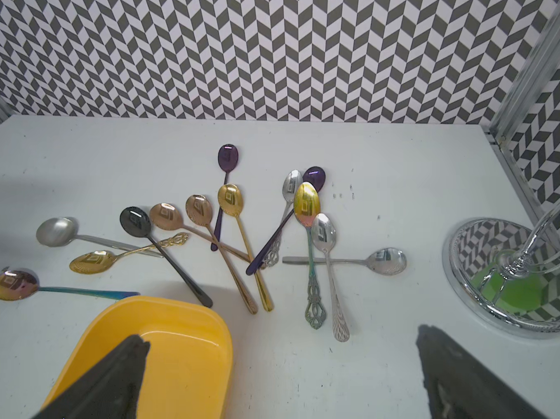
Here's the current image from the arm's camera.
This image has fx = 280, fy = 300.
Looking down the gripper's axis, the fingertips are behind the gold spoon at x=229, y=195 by 34.0 centimetres.
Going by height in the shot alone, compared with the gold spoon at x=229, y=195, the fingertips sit lower.
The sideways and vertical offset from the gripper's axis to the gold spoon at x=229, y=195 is 5.6 centimetres left and 13.6 centimetres down.
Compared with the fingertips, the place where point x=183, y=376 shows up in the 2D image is lower.
